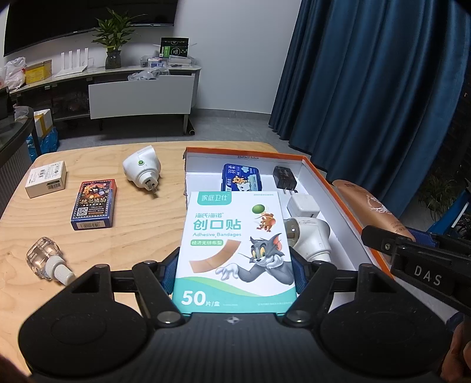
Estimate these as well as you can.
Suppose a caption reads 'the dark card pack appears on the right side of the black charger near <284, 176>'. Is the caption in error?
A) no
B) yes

B

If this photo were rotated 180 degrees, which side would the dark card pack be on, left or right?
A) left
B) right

B

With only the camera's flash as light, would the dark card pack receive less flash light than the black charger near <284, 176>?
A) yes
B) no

B

